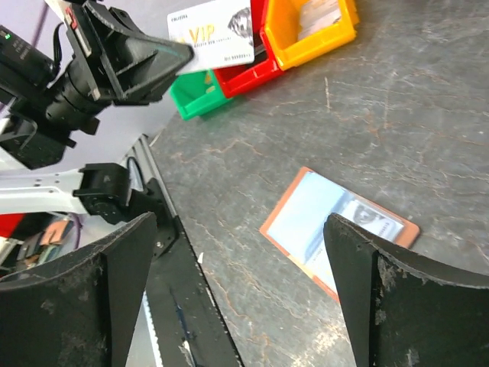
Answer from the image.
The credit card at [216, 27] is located 7.4 in from the end effector's fingertips.
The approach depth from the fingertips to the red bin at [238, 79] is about 15.3 in.
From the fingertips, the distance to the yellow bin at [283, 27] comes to 17.4 in.
